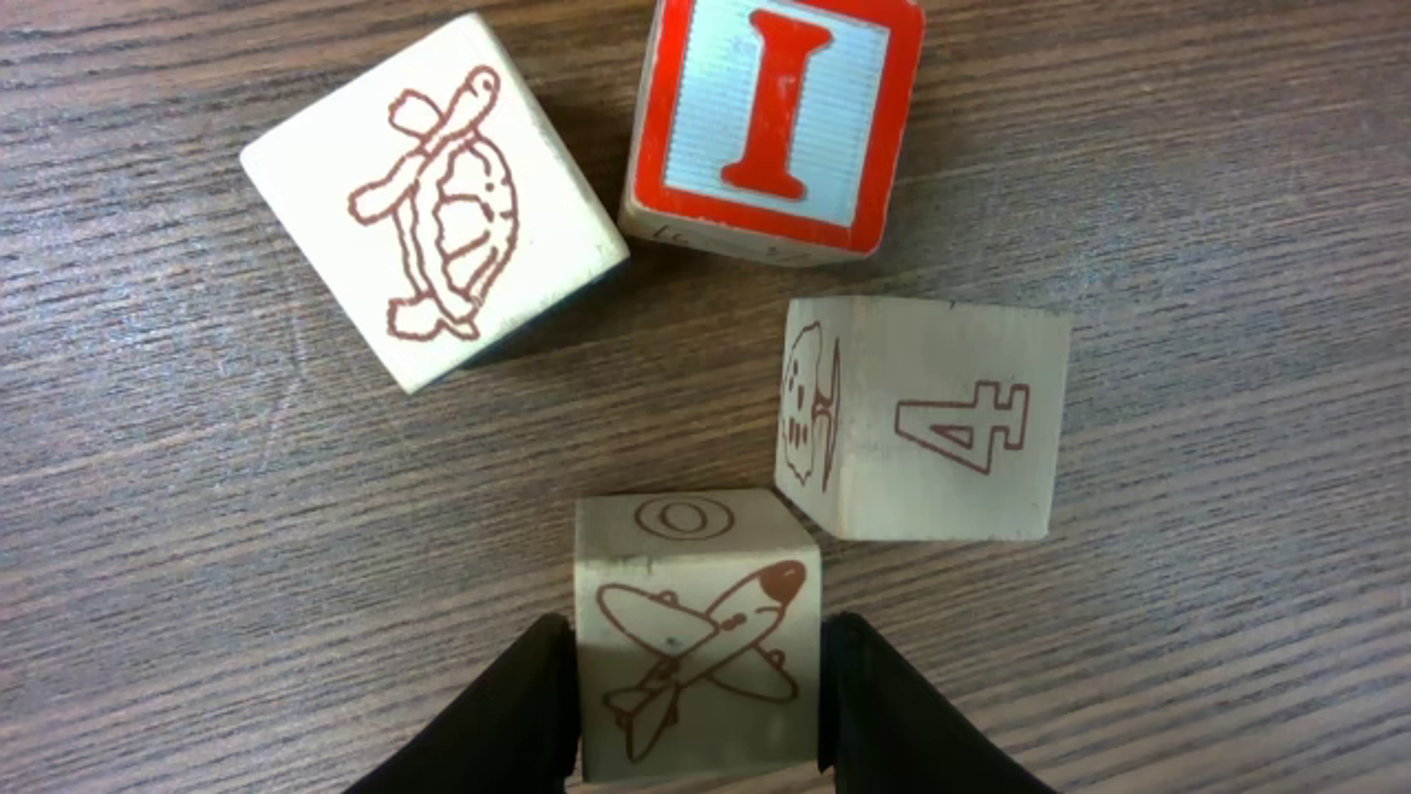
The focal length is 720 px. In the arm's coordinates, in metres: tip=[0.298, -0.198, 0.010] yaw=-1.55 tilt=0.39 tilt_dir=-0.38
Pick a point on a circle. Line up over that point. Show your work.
Circle: pixel (677, 517)
Going straight down, the gripper lands at: (701, 652)
Offset right in the image ≈ -0.002 m
Offset up in the image ≈ 0.016 m
Image right, in the arm's axes = (cos(yaw), sin(yaw)) = (cos(-1.55), sin(-1.55)) = (0.021, -1.000)
Image up, in the arm's axes = (-sin(yaw), cos(yaw)) = (1.000, 0.021)
Move = offset right * image right + offset up * image up = -0.002 * (0.021, -1.000) + 0.016 * (1.000, 0.021) = (0.016, 0.002) m
Goal = tip + move = (0.298, -0.198) + (0.016, 0.002) = (0.314, -0.196) m
Length of the move = sqrt(0.016^2 + 0.002^2) = 0.016 m
Lined up already (within 0.02 m)? 0.016 < 0.02, so yes
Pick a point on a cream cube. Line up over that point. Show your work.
Cream cube: pixel (922, 378)
Going straight down, the gripper lands at: (701, 652)
Offset right in the image ≈ 0.026 m
Offset up in the image ≈ 0.037 m
Image right, in the arm's axes = (cos(yaw), sin(yaw)) = (cos(-1.55), sin(-1.55)) = (0.021, -1.000)
Image up, in the arm's axes = (-sin(yaw), cos(yaw)) = (1.000, 0.021)
Move = offset right * image right + offset up * image up = 0.026 * (0.021, -1.000) + 0.037 * (1.000, 0.021) = (0.038, -0.025) m
Goal = tip + move = (0.298, -0.198) + (0.038, -0.025) = (0.336, -0.223) m
Length of the move = sqrt(0.038^2 + (-0.025)^2) = 0.045 m
Lined up already (within 0.02 m)? 0.045 >= 0.02, so no
